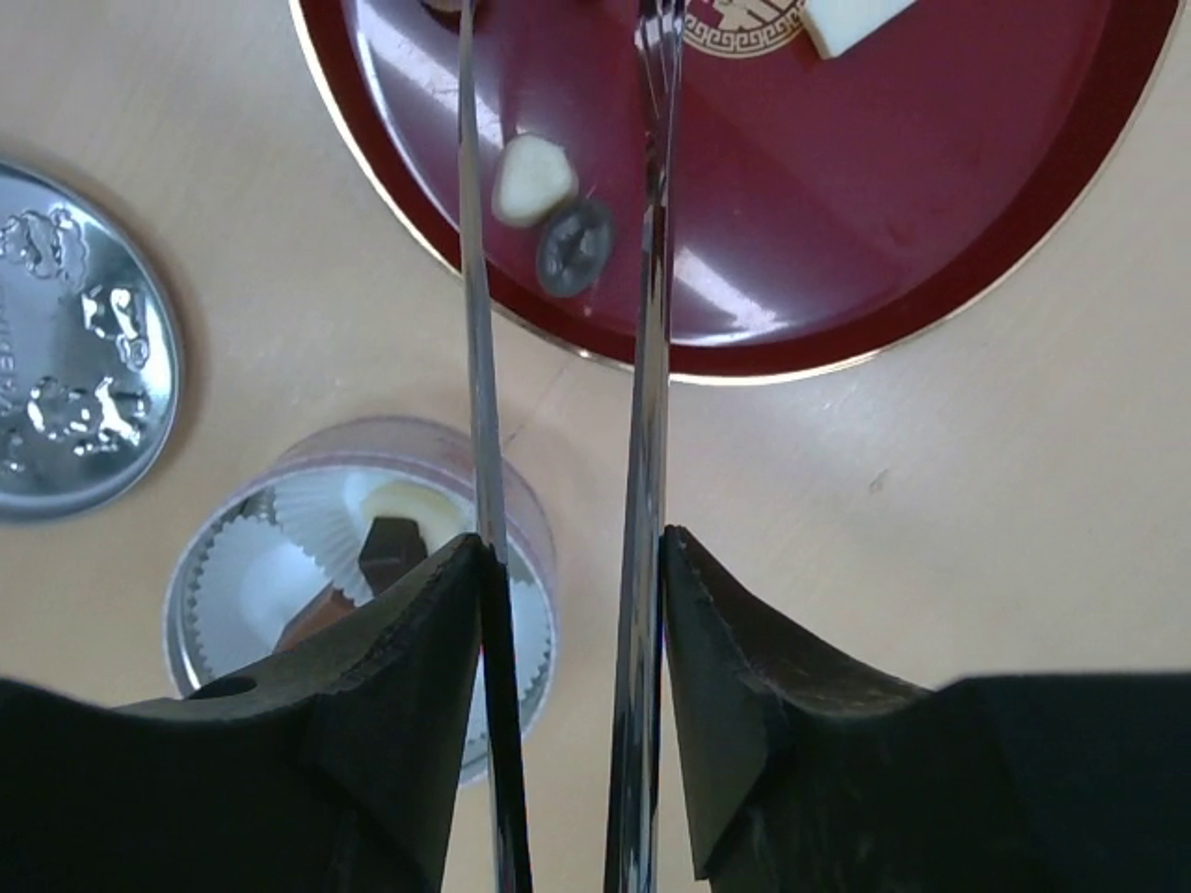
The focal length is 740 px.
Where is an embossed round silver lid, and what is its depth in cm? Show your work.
Pixel: (88, 339)
Opposite edges: (90, 205), (90, 506)
Span in pixels = 506 - 205 = 301 px
Physical span ≈ 11.7 cm
Distance from the camera = focal length × physical span / span in pixels = 740 × 11.7 / 301 = 28.8 cm
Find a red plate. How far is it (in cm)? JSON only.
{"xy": [858, 190], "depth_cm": 28.1}
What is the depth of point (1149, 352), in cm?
31.0
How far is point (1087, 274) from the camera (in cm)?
29.9
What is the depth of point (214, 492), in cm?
30.0
